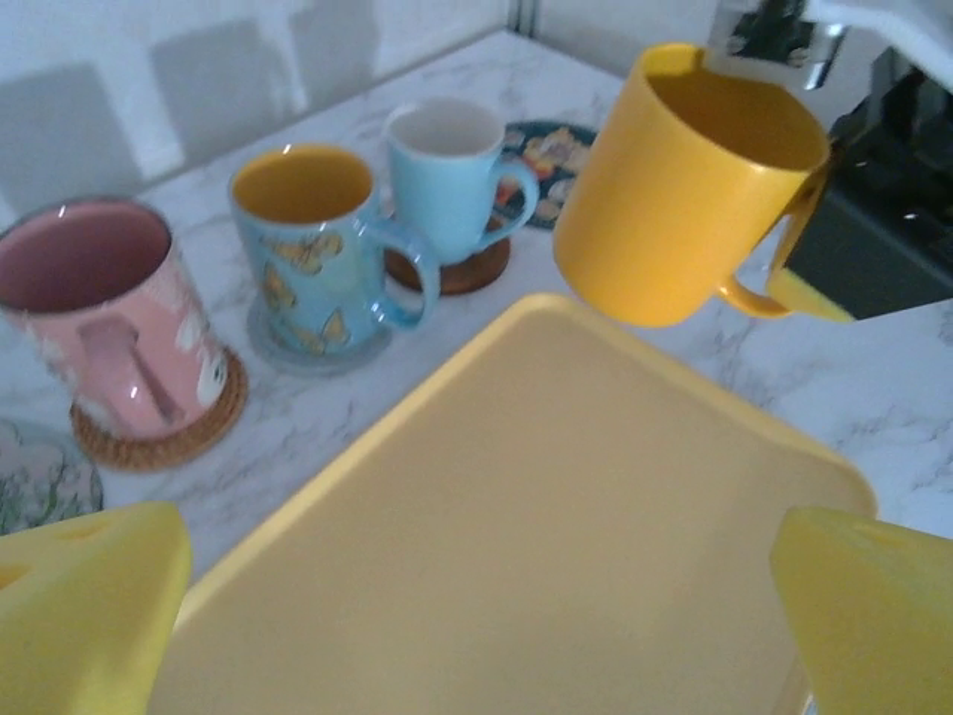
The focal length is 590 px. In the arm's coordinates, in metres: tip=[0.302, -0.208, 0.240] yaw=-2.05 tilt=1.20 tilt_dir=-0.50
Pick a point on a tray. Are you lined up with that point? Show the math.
Tray: pixel (521, 522)
Where the gripper would land, going straight down: below the image
Error right in the image ≈ 0.037 m
Error up in the image ≈ 0.104 m
Image right, in the arm's axes = (cos(yaw), sin(yaw)) = (cos(-2.05), sin(-2.05)) = (-0.461, -0.887)
Image up, in the arm's axes = (-sin(yaw), cos(yaw)) = (0.887, -0.461)
Move = error right × image right + error up × image up = 0.037 × (-0.461, -0.887) + 0.104 × (0.887, -0.461) = (0.075, -0.081) m
New position = tip + move = (0.302, -0.208) + (0.075, -0.081) = (0.377, -0.289) m
Distance to move = √(0.075² + (-0.081)²) = 0.110 m
Lined up (within 0.02 m)? 0.110 ≥ 0.02, so no
